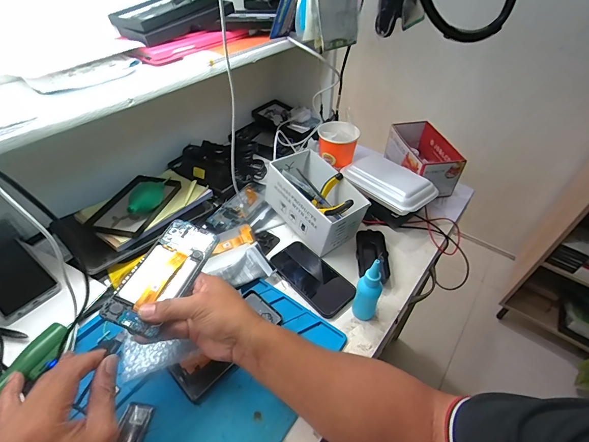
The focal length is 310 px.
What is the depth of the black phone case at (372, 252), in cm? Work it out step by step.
Endpoints: (377, 230), (383, 284)
Actual span: about 9.5 cm
Apparent span = sqrt((383 - 377)^2 + (284 - 230)^2) = 54 px
Distance = focal length * actual span / apparent span = 310 * 9.5 / 54 = 54.5 cm
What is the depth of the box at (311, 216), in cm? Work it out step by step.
Endpoints: (271, 161), (352, 237)
Actual span: about 21.1 cm
Apparent span = sqrt((352 - 271)^2 + (237 - 161)^2) = 111 px
Distance = focal length * actual span / apparent span = 310 * 21.1 / 111 = 58.9 cm
